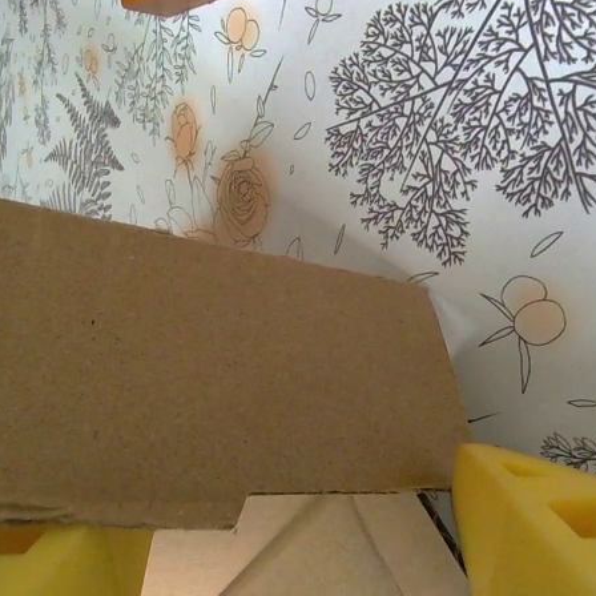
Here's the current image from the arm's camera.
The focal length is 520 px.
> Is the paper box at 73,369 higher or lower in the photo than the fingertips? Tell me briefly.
In the photo, the paper box at 73,369 appears higher than the fingertips.
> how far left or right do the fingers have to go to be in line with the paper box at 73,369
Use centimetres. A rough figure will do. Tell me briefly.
Roughly 3 centimetres to the left for the paper box at 73,369.
